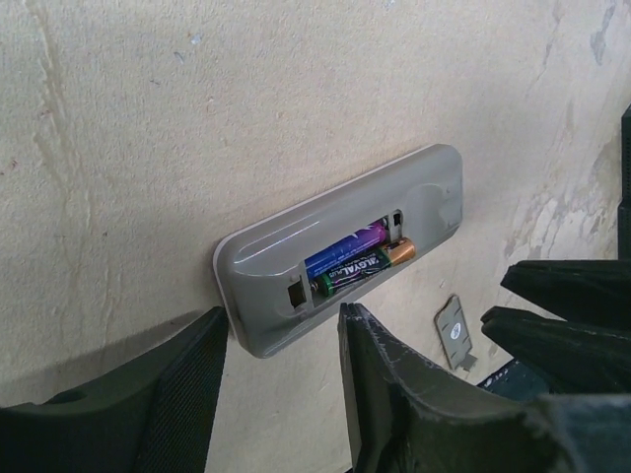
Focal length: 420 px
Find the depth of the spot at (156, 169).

5.2 in

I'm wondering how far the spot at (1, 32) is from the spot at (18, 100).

0.6 in

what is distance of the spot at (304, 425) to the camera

8.0 in

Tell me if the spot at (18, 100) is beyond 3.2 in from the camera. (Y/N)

Y

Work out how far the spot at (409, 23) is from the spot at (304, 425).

7.6 in

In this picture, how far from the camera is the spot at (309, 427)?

8.1 in

